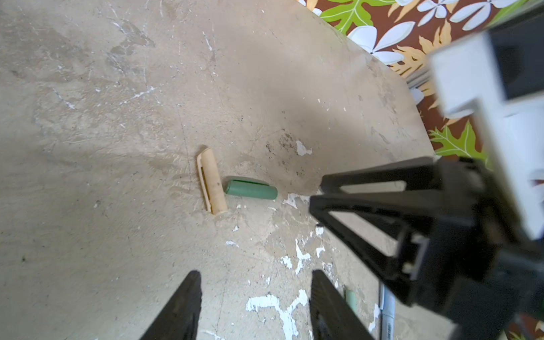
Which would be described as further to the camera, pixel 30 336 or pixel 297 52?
pixel 297 52

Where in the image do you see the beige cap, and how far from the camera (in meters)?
(211, 180), 0.197 meters

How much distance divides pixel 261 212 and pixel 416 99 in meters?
0.79

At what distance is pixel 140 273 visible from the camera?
15.4 centimetres

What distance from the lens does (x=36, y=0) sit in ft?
0.52

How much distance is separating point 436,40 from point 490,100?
28.94 inches

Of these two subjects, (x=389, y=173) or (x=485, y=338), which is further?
(x=389, y=173)

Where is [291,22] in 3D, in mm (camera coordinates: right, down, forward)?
(34, -254, 402)

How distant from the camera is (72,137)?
5.93 inches

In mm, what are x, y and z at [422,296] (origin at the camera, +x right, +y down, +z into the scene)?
(81, 64, 132)

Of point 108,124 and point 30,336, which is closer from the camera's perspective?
point 30,336

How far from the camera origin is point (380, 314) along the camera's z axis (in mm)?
299

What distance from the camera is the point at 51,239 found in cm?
13.0

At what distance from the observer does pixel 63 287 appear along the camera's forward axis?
0.13 meters

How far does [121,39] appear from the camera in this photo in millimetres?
194

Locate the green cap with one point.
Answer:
[251,190]

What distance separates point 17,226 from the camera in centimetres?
12.3

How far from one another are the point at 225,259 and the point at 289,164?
5.18 inches

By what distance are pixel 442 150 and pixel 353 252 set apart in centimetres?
73.3
